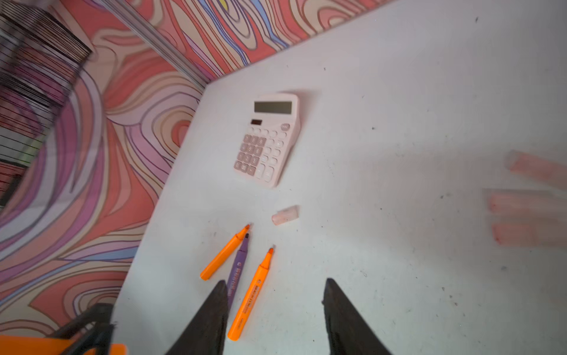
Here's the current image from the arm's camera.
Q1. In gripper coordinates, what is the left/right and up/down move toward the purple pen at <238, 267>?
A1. 4.8 centimeters to the left, then 15.9 centimeters down

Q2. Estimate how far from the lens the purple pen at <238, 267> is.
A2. 29.6 centimeters

